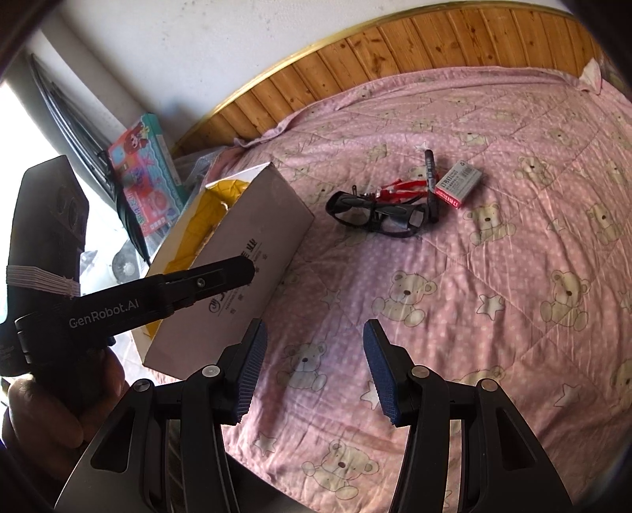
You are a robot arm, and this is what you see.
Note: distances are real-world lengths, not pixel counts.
Find the distance between the point at column 452, row 256 and the point at column 282, row 324. -> Approximately 213 mm.
Find the distance between the point at column 270, row 208 and the point at column 305, row 395. -> Approximately 234 mm.
Find the distance between the point at column 160, row 271 and the point at column 244, row 366. -> Approximately 420 mm.
